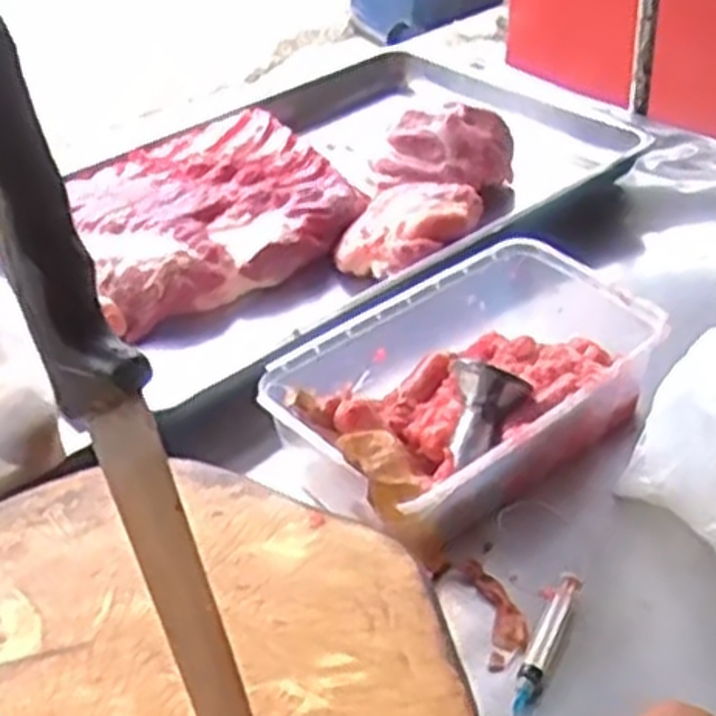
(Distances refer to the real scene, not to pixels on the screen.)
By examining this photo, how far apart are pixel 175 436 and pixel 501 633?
25.3 cm

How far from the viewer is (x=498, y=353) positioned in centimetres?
77.1

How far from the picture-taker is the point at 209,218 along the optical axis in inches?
35.57

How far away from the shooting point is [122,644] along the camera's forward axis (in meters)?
0.499

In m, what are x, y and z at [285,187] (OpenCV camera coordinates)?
(-0.066, -0.154, 0.937)

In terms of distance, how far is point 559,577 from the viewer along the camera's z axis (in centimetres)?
62.0

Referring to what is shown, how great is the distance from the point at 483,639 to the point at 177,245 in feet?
1.399

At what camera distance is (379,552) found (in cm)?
52.9

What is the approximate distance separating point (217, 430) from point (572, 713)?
291mm

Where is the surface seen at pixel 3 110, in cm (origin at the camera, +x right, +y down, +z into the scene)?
(-11.0, -7.7, 32.5)

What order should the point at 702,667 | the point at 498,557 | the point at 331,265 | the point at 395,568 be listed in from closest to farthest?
the point at 395,568 → the point at 702,667 → the point at 498,557 → the point at 331,265

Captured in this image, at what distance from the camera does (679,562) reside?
2.081ft

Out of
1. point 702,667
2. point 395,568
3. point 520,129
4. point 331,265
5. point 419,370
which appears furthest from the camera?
point 520,129

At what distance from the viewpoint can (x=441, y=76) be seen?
1191 mm

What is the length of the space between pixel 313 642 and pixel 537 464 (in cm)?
22.7

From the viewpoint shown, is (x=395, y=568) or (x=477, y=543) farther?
(x=477, y=543)

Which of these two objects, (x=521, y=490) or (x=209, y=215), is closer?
(x=521, y=490)

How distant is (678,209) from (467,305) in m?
0.327

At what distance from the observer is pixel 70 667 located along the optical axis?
49.0 centimetres

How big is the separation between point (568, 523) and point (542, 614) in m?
0.080

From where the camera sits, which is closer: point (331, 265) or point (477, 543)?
point (477, 543)

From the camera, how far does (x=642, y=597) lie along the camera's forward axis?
612 mm

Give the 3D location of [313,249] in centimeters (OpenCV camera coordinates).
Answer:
(-3.8, -9.2, 88.4)
